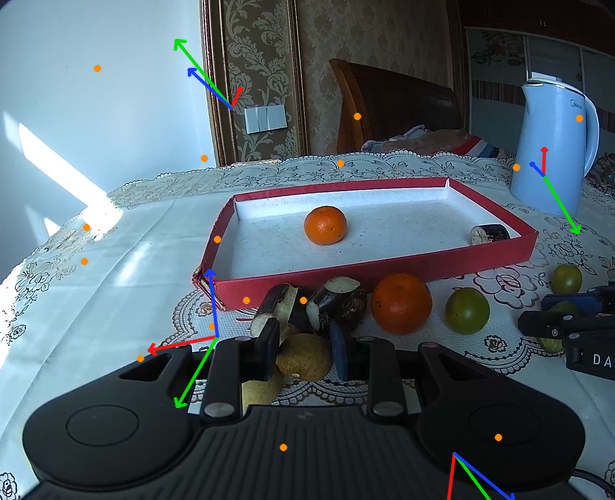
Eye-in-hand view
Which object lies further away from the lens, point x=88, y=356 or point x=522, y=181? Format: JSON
{"answer": "point x=522, y=181"}
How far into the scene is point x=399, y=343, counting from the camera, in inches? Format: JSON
{"answer_in": 7.0}
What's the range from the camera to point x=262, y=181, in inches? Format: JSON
{"answer_in": 20.8}
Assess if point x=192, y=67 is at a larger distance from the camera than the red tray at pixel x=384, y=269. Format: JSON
{"answer": true}
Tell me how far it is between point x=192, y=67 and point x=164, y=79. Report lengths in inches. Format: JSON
{"answer_in": 3.7}
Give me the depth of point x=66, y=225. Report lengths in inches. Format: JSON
{"answer_in": 17.7}
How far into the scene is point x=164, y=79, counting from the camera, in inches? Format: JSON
{"answer_in": 26.7}
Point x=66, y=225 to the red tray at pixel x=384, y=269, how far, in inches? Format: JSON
{"answer_in": 24.2}
